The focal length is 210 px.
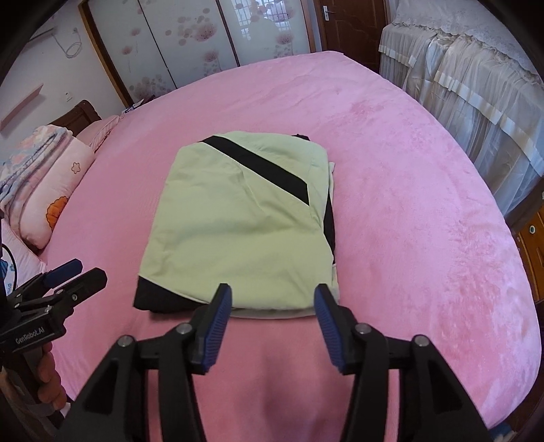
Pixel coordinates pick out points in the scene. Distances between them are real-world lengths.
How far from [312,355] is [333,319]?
141 mm

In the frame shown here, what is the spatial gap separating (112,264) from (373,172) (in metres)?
0.52

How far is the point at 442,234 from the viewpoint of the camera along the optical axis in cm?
22.6

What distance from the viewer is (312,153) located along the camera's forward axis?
0.30 meters

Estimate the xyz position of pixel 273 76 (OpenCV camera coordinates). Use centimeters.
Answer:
(0.8, -71.1, 73.5)

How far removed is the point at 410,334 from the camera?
17.8 cm

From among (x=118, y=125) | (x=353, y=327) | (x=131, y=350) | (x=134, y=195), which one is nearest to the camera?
(x=131, y=350)

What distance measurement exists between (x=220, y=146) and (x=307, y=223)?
21.4cm

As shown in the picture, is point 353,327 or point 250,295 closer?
point 353,327

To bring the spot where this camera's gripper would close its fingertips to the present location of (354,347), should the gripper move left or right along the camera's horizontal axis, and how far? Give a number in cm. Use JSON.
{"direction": "right", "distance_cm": 3.1}

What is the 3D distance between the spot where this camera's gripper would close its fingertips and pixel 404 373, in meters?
0.09

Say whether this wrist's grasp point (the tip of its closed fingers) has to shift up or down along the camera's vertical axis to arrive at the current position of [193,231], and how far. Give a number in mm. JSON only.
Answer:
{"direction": "up", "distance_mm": 41}

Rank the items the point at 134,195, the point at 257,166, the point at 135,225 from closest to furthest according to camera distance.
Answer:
the point at 257,166 → the point at 135,225 → the point at 134,195

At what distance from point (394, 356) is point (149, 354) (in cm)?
9.8

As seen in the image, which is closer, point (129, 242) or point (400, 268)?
point (400, 268)

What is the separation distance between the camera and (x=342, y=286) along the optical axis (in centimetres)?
22.7

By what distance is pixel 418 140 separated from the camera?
329 millimetres

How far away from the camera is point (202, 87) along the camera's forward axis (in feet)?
3.01

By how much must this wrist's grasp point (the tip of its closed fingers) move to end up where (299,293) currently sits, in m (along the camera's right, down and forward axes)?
(0.028, 0.026, 0.082)

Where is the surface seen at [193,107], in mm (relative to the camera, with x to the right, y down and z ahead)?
(-329, -539, 713)

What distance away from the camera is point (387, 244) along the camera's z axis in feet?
0.78

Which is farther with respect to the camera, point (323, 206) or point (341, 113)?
point (341, 113)

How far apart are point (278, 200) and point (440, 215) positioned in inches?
9.91

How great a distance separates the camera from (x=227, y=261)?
0.24 metres

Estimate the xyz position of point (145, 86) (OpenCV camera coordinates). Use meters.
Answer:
(-1.407, -1.646, 1.536)

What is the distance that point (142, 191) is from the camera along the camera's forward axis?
432 millimetres

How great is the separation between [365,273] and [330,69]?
2.937 feet
